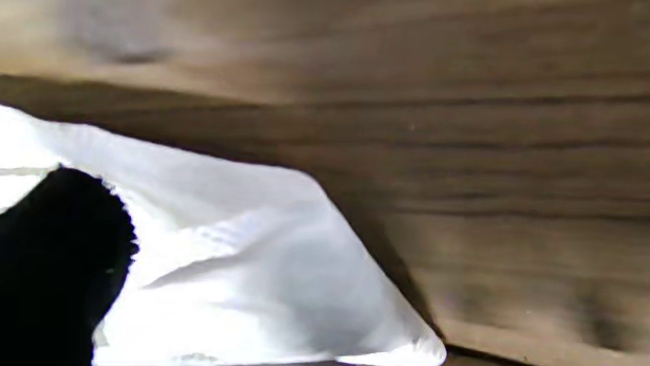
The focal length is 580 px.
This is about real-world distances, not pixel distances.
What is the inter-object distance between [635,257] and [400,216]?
0.051 m

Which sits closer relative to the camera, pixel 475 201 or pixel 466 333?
pixel 475 201

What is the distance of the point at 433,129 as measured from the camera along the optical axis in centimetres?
9.6

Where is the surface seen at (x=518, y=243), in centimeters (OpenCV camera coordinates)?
(4.2, 1.3, 12.0)

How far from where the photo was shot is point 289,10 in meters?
0.085

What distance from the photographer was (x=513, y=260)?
12.9 centimetres

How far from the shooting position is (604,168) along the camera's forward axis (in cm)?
8.7

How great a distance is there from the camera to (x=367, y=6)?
7.8cm

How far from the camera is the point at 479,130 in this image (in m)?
0.091

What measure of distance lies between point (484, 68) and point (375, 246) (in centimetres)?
8.0

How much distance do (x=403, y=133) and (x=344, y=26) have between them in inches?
0.97

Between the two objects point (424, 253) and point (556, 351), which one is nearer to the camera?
point (424, 253)

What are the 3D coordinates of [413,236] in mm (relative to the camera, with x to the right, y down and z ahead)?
(22, 13, 138)

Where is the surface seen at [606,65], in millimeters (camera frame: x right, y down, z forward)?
(35, -15, 69)

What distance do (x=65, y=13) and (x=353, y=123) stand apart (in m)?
0.053

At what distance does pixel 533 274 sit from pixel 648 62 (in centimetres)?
7.6

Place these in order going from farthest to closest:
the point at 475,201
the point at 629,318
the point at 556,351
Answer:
the point at 556,351
the point at 629,318
the point at 475,201

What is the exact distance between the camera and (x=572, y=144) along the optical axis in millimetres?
85

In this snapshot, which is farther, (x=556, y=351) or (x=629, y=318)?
(x=556, y=351)

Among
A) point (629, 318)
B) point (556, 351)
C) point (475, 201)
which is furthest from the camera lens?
point (556, 351)

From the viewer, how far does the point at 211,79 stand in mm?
111

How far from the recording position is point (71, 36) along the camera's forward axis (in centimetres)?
11.7
